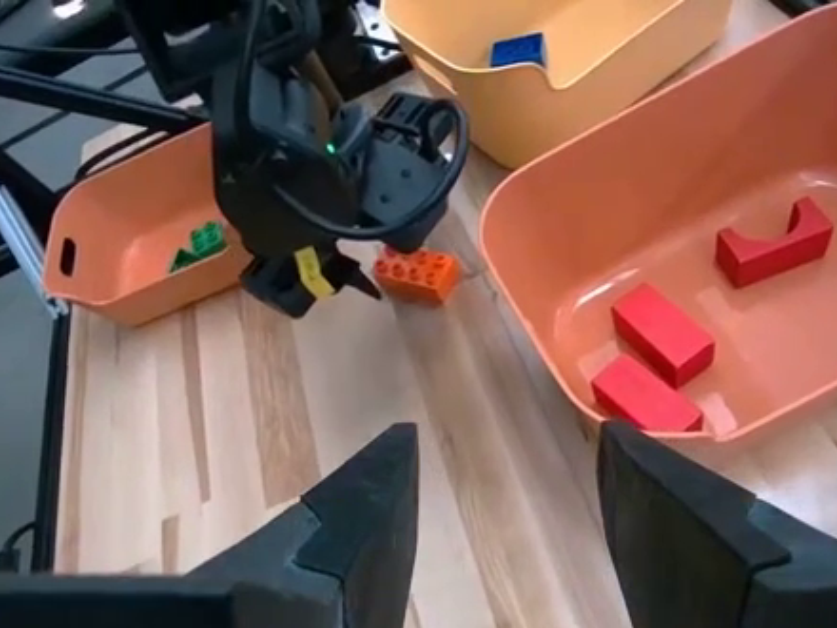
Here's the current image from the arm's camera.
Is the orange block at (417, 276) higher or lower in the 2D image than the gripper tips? higher
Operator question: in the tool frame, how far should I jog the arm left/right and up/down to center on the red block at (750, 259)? 18.4 cm to the right / 2.7 cm down
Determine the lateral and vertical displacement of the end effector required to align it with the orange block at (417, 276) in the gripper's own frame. 3.0 cm to the left / 5.9 cm down
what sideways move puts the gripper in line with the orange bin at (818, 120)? 23.4 cm to the right
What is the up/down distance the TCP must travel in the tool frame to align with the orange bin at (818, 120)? 5.5 cm up
